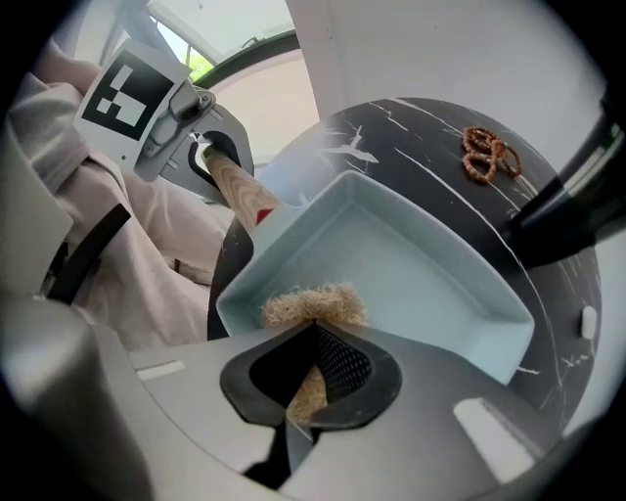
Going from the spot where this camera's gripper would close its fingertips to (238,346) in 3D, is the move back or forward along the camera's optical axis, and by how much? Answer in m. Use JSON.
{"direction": "back", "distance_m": 0.046}

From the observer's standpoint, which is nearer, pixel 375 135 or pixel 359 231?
pixel 359 231

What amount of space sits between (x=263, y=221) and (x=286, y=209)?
0.02 meters

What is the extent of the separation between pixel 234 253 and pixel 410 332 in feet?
0.61

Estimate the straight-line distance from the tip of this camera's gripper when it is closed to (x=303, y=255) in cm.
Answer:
5.2

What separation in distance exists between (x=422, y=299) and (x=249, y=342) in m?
0.12

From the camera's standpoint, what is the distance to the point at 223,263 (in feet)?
0.52

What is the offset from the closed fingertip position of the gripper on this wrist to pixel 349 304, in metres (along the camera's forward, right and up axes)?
(0.008, 0.036, 0.006)

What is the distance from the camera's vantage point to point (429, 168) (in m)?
0.14

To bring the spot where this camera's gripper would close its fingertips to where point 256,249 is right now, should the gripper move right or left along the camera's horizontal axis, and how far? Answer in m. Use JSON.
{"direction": "left", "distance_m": 0.037}

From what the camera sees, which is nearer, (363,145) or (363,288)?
(363,288)

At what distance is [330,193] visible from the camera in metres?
0.12

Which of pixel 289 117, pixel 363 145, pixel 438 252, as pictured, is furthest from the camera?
pixel 289 117

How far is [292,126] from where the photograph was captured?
2.761 feet

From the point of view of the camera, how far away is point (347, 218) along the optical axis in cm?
13.6

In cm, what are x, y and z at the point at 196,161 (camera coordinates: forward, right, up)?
(12.2, -12.7, 9.1)

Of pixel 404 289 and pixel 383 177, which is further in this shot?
pixel 383 177

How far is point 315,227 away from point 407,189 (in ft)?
0.35

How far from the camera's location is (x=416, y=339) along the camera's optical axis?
88 mm

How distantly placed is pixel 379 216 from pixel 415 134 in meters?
0.17

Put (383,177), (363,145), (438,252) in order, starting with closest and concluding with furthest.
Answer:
(438,252) → (383,177) → (363,145)

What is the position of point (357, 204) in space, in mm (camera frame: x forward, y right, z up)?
(137, 42, 41)

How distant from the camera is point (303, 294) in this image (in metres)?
0.12

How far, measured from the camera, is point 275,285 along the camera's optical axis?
0.13 metres

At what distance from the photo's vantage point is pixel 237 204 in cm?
11.7

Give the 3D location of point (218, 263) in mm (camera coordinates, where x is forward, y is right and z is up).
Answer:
(161, -115, -21)

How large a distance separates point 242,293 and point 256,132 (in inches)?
47.88
